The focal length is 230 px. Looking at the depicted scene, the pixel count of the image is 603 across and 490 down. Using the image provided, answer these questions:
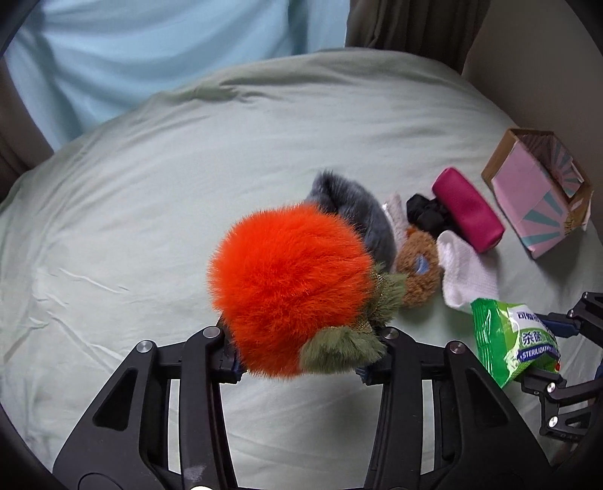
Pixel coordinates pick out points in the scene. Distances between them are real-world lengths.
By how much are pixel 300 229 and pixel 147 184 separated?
0.300m

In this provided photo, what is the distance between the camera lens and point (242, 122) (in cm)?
34.6

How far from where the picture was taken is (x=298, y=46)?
1.909 feet

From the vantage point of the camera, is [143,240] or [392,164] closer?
[143,240]

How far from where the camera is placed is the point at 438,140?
32.4cm

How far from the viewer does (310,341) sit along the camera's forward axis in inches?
2.69

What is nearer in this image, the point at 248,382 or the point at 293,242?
the point at 293,242

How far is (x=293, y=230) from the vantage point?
0.081 metres

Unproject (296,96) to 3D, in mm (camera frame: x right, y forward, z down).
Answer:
(-8, 386, -264)

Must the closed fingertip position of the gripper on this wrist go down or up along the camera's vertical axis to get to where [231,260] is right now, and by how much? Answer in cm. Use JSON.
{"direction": "up", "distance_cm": 2.6}

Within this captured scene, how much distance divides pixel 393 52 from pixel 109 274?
83.5cm

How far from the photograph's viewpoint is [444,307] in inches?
7.57

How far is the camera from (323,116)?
34.9 centimetres

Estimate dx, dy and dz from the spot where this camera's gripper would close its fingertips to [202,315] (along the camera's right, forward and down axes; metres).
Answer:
(-0.086, 0.053, 0.036)

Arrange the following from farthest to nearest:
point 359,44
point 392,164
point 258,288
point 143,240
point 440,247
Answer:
point 359,44 > point 392,164 > point 143,240 > point 440,247 > point 258,288

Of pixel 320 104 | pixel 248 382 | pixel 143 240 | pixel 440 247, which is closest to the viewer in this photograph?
pixel 248 382

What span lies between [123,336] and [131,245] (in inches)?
4.26

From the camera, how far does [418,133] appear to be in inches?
13.02

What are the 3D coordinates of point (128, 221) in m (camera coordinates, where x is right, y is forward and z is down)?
(-0.222, 0.241, -0.017)

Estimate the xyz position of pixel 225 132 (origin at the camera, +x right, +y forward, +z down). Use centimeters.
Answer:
(-11.8, 33.2, -16.4)

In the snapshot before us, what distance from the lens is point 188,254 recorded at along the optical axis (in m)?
0.217

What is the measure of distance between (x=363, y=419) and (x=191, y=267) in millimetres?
208

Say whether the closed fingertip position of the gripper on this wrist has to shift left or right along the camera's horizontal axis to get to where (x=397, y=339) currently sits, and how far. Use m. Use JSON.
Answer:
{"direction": "right", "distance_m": 0.036}

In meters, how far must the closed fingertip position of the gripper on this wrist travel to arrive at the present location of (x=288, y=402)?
0.097

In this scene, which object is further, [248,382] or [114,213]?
[114,213]

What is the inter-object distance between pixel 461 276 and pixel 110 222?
0.420 metres

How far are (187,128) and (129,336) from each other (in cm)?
33.9
